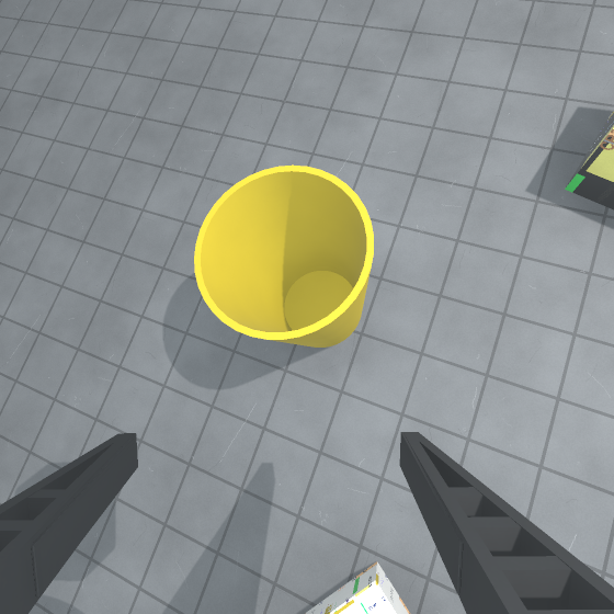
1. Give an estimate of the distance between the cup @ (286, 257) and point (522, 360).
Approximately 15.3 centimetres.
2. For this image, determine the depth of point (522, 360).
Looks like 23.6 centimetres.
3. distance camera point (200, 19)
35.5 centimetres, roughly.
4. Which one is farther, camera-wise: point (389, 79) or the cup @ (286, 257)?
My answer is point (389, 79).
